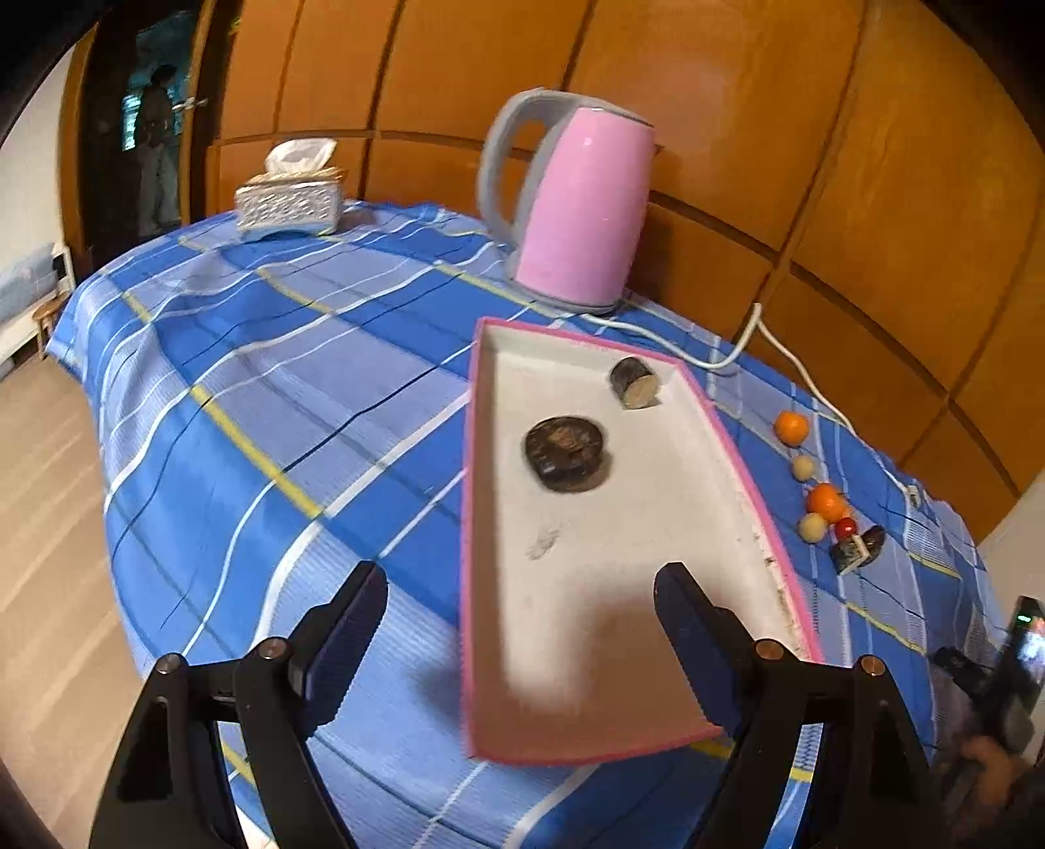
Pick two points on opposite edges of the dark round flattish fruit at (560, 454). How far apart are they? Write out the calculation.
Real span ≈ 4.6 cm
Endpoints: (524, 454), (604, 454)
Span in the image = 604 - 524 = 80 px
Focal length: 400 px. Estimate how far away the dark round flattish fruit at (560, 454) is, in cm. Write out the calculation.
Distance from the camera = focal length * real span / span in the image = 400 * 4.6 / 80 = 23.0 cm
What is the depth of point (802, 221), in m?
0.382
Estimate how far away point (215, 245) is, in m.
0.426
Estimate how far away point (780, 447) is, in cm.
36.4
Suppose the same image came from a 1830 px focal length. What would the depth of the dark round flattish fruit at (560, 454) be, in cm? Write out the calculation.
Distance from the camera = focal length * real span / span in the image = 1830 * 4.6 / 80 = 105.2 cm
